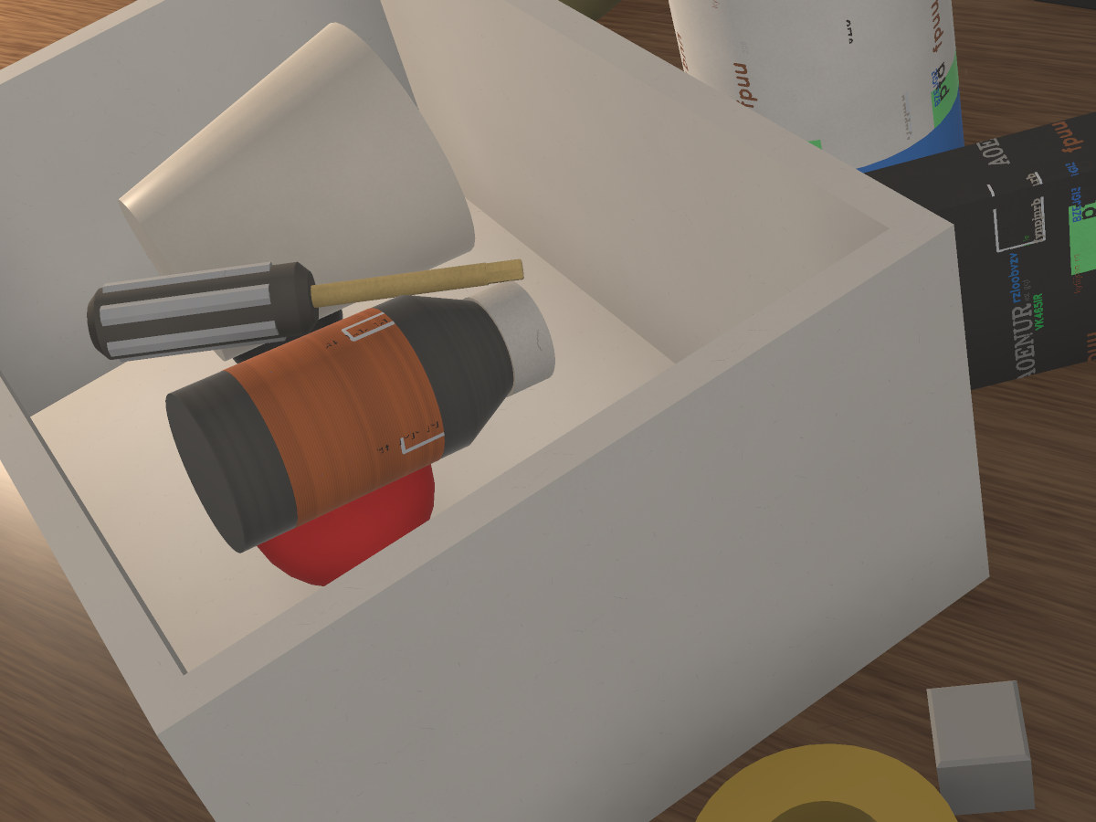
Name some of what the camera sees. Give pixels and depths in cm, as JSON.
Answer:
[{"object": "screwdriver", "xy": [247, 305], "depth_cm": 44.6}, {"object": "block", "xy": [981, 748], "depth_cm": 37.7}]

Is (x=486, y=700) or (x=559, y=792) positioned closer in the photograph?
(x=486, y=700)

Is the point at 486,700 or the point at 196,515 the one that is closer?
the point at 486,700

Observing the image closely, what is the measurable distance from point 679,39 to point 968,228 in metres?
0.125

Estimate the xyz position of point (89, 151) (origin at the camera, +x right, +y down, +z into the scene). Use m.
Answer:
(-0.156, -0.089, 0.558)

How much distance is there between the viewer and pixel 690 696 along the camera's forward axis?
395 mm

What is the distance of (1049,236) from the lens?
456mm

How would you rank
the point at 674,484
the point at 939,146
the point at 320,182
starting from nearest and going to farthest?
the point at 674,484, the point at 320,182, the point at 939,146

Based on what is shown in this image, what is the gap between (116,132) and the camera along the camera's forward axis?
1.837 ft

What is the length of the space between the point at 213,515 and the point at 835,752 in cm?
17.2

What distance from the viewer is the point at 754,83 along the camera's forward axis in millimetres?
504

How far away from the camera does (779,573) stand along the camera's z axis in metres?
0.389

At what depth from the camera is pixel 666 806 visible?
16.20 inches

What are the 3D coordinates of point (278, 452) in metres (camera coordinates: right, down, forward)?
(-0.067, 0.010, 0.407)

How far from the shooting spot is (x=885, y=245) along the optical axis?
36.2cm

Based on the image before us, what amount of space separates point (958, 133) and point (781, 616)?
21.7 cm

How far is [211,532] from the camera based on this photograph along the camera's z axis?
526mm

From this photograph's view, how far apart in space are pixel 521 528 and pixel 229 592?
7.66 inches
